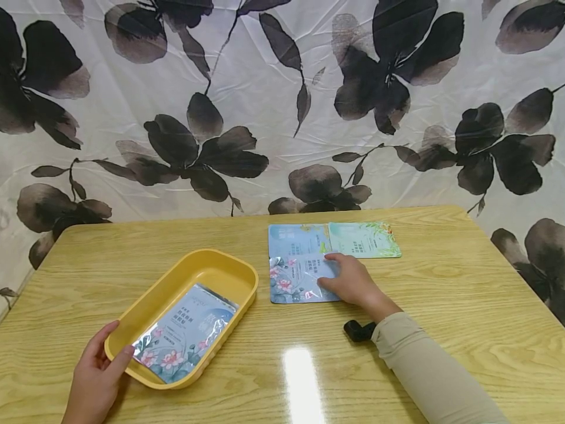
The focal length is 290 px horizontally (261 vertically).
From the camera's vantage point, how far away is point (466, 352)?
475mm

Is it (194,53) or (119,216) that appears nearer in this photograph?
(194,53)

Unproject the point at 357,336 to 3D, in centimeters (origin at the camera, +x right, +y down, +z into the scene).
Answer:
(12.3, 22.7, 46.9)

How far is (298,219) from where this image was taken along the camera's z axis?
71.4 centimetres

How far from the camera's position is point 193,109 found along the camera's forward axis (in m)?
0.511

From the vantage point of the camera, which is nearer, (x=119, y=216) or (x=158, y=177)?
(x=158, y=177)

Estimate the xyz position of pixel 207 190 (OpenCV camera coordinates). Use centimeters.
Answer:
(-17.1, -5.6, 65.3)

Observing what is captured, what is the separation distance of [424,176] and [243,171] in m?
0.424

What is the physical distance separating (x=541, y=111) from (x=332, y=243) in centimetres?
46.6

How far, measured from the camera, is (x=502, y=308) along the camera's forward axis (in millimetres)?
534

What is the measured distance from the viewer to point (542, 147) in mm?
516

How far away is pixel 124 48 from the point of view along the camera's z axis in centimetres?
43.4

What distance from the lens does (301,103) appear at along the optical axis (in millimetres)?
526

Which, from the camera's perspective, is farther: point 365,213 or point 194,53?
point 365,213

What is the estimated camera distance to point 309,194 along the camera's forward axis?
2.263 feet

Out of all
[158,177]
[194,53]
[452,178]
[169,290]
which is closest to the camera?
[194,53]

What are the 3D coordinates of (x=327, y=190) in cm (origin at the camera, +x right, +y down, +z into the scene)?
(10.8, -5.8, 68.2)

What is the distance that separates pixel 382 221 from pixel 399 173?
0.135 meters

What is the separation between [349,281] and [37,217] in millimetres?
680

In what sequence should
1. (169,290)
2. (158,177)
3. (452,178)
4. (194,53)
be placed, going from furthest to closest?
(452,178) → (158,177) → (169,290) → (194,53)

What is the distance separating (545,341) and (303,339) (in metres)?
0.409

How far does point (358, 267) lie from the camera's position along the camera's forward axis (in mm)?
509

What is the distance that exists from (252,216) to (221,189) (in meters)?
0.118
